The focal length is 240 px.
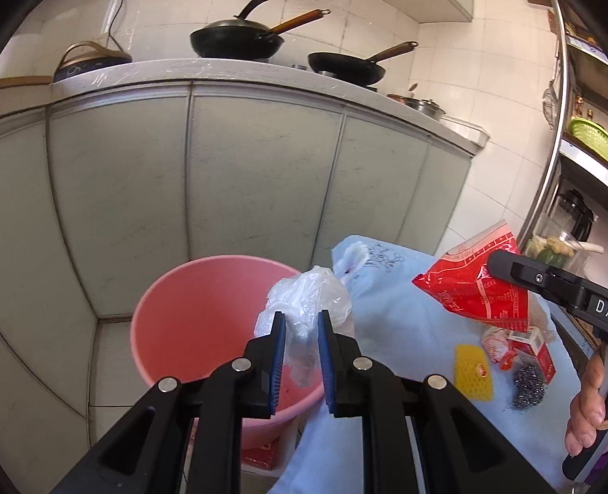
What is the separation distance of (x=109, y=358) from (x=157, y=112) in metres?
0.709

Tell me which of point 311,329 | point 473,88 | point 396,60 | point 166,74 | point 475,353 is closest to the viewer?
point 311,329

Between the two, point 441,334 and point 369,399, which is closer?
point 369,399

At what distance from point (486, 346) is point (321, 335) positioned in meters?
0.303

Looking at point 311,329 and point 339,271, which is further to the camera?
point 339,271

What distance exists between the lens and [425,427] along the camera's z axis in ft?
0.168

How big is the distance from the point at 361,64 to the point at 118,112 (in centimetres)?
75.7

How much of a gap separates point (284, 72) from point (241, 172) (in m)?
0.270

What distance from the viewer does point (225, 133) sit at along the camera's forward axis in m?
0.497

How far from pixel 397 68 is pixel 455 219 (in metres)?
0.952

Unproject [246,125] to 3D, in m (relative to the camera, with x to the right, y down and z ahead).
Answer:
(-0.134, -0.285, 0.509)

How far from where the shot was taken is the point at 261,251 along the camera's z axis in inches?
28.65

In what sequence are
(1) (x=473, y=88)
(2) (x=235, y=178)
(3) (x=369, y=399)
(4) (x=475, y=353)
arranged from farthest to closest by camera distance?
1. (1) (x=473, y=88)
2. (2) (x=235, y=178)
3. (4) (x=475, y=353)
4. (3) (x=369, y=399)

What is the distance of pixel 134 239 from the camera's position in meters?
0.527

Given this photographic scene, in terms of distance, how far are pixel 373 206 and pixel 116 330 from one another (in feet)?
3.271

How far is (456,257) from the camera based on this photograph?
15.2 centimetres

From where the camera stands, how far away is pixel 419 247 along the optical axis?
1.096m

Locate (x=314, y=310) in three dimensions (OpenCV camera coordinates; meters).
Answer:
(0.006, 0.033, 0.125)

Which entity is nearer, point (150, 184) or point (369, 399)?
point (369, 399)

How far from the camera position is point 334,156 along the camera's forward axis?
0.648 metres

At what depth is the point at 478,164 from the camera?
0.889 meters

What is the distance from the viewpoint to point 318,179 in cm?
67.1

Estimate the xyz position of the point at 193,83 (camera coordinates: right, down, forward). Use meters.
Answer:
(-0.237, -0.357, 0.399)
